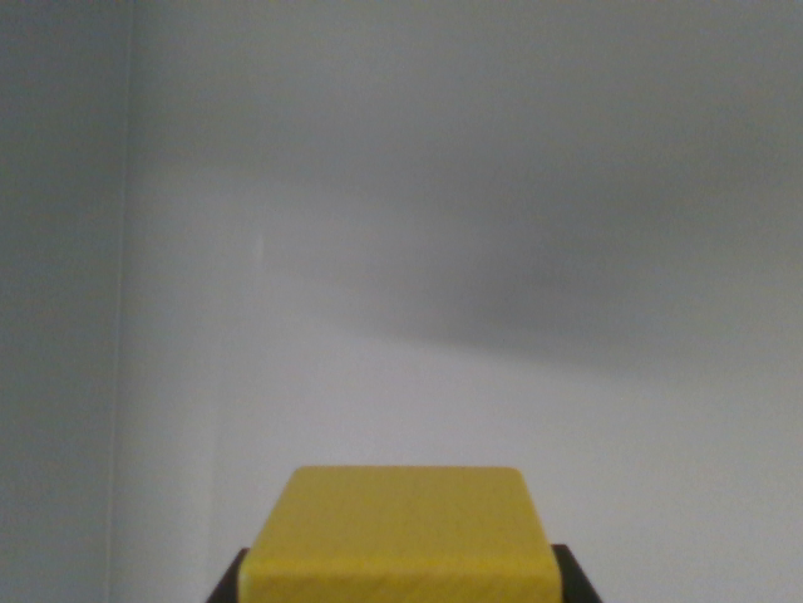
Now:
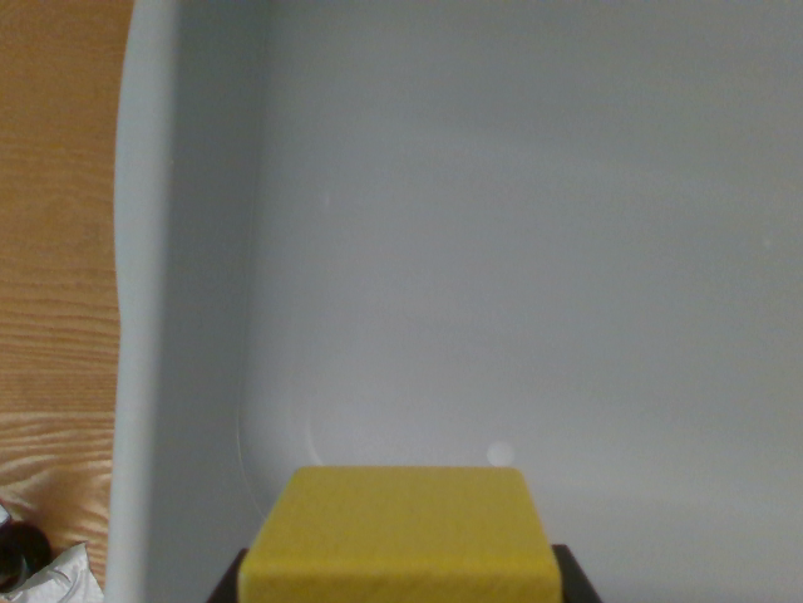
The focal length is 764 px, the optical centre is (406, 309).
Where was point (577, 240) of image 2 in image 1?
[692, 318]
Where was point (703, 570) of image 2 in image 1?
out of view
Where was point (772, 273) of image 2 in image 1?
out of view
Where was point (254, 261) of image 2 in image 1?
[135, 356]
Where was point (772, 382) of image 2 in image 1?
out of view
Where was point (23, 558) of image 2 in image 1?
out of view
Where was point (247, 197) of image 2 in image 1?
[115, 250]
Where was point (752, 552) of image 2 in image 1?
out of view
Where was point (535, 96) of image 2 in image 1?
[619, 69]
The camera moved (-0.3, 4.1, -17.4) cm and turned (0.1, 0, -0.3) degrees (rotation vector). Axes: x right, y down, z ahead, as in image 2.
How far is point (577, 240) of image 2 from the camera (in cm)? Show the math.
Match in image 1: (692, 318)
Lens distortion: small
With the camera's turn undone = (692, 318) rotated by (-0.1, 0, 0.3) degrees = (692, 321)
Disparity in x = 692 − 577 = 115 px
Pixels from centre = 692 − 406 = 286 px
Depth = (focal length × move right − pixels from centre × move ahead) / disparity = (764 × (-0.3) − 286 × (-17.4)) / 115 = (-229.2 − (-4976.4)) / 115 = 4747.2 / 115 = 41.3 cm
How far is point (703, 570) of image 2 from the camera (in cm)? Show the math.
Match in image 1: out of view, so can't triangulate
Depth ≈ 43.0 cm
